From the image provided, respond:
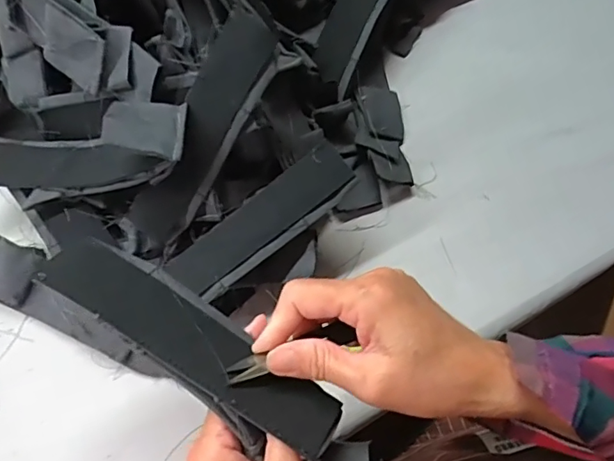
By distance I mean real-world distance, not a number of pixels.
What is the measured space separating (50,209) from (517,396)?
376 mm

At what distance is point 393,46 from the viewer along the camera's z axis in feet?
1.696

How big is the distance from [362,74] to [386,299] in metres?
0.287

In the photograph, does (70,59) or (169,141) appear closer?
(169,141)

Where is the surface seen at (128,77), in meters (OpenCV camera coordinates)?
(-0.131, -0.113, 0.380)

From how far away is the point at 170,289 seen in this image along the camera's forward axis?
0.290m

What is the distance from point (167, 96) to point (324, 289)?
21.6cm

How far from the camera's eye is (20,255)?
0.428m

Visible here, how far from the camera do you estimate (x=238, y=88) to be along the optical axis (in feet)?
1.184

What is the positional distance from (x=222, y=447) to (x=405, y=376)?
100mm

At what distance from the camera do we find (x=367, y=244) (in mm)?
448

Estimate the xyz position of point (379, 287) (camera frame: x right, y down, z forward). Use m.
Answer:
(0.036, 0.028, 0.248)

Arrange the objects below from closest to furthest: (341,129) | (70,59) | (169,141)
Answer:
(169,141)
(70,59)
(341,129)

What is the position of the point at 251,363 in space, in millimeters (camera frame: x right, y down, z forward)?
(-30, 72, 268)

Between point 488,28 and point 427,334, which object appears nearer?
point 427,334

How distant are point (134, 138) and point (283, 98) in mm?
125

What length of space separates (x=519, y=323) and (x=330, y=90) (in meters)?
0.261

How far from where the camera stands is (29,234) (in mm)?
431

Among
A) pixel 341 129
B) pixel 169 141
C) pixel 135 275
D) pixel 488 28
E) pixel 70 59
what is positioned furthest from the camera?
pixel 488 28

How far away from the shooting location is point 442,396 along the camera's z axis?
239 mm

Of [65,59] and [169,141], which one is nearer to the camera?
[169,141]

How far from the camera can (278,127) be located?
1.306 ft

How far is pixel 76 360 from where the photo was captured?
0.416 m
